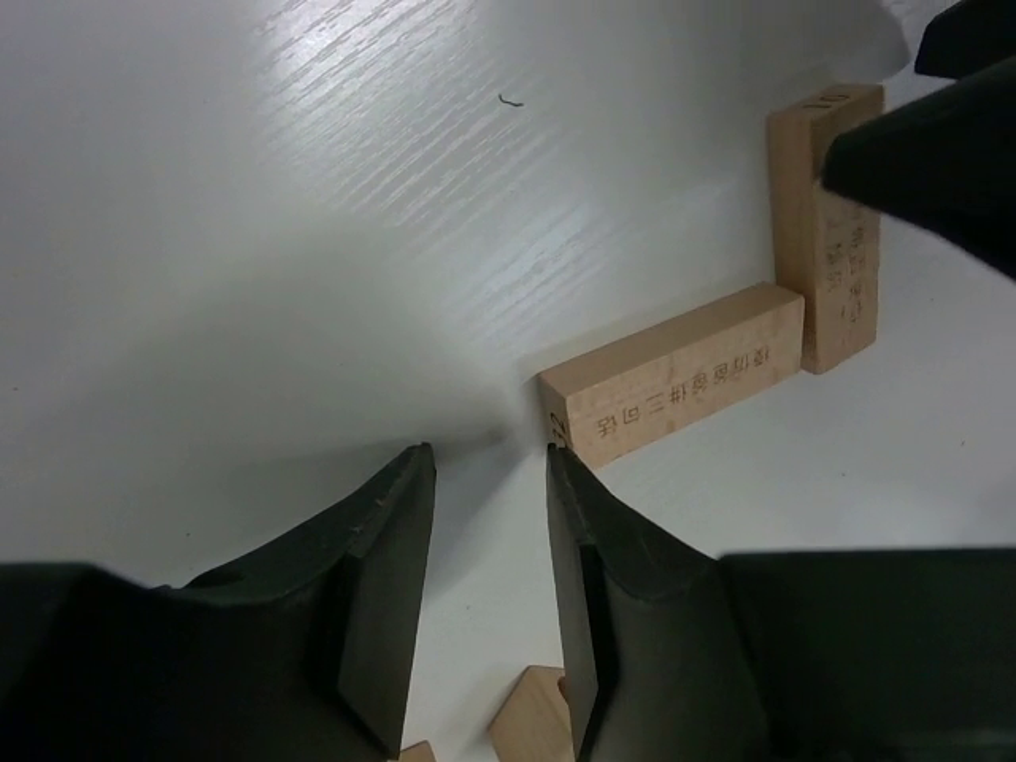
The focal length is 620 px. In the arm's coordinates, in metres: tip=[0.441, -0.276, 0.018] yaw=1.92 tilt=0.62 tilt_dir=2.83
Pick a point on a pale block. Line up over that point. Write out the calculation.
Pale block: pixel (654, 381)
Where the gripper would land: (473, 444)
Offset right in the picture ≈ 0.044 m
Offset up in the picture ≈ 0.015 m
Picture right, in the arm's axes = (cos(yaw), sin(yaw)) = (cos(1.92), sin(1.92)) = (-0.342, 0.940)
Picture up, in the arm's axes = (-sin(yaw), cos(yaw)) = (-0.940, -0.342)
Move = offset right · picture right + offset up · picture up = 0.044 · (-0.342, 0.940) + 0.015 · (-0.940, -0.342) = (-0.029, 0.036) m
Target = tip + move = (0.441, -0.276) + (-0.029, 0.036) = (0.412, -0.240) m
Length of the move = √((-0.029)² + 0.036²) = 0.046 m
Already lined up (within 0.02 m)? 0.046 ≥ 0.02, so no
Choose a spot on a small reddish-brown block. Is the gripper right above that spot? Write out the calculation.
Small reddish-brown block: pixel (531, 729)
Where the gripper would land: (473, 444)
Offset right in the picture ≈ 0.012 m
Offset up in the picture ≈ -0.100 m
Picture right, in the arm's axes = (cos(yaw), sin(yaw)) = (cos(1.92), sin(1.92)) = (-0.342, 0.940)
Picture up, in the arm's axes = (-sin(yaw), cos(yaw)) = (-0.940, -0.342)
Move = offset right · picture right + offset up · picture up = 0.012 · (-0.342, 0.940) + (-0.100) · (-0.940, -0.342) = (0.090, 0.045) m
Target = tip + move = (0.441, -0.276) + (0.090, 0.045) = (0.531, -0.231) m
Length of the move = √(0.090² + 0.045²) = 0.101 m
Lined up (within 0.02 m)? 0.101 ≥ 0.02, so no
